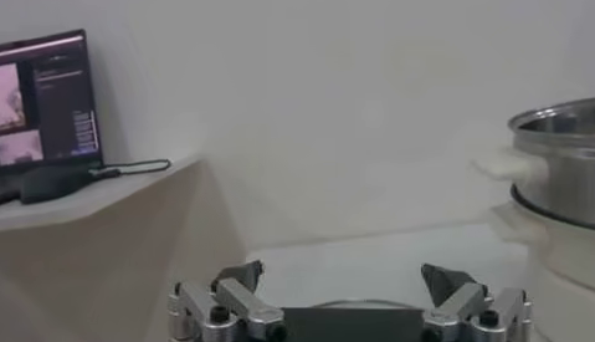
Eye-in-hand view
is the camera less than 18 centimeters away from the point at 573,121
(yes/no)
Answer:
No.
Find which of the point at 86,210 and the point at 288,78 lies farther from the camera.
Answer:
Looks like the point at 288,78.
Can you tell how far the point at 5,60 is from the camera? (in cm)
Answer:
The depth is 81.0 centimeters.
